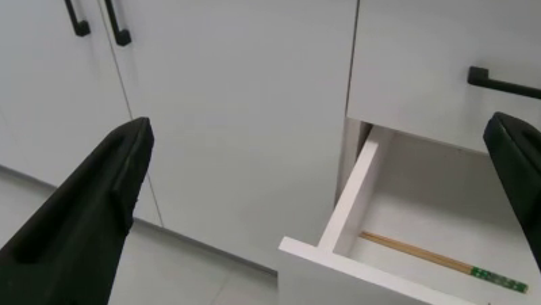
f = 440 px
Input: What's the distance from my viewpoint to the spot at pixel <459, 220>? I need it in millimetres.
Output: 692 millimetres
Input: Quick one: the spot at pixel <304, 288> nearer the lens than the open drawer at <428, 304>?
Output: No
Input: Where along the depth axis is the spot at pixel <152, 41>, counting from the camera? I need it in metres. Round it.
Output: 0.68 metres
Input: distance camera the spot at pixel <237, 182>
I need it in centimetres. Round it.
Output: 79 centimetres
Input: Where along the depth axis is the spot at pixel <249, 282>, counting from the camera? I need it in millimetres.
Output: 983 millimetres
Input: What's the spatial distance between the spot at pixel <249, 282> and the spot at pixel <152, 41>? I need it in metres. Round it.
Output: 0.56 metres
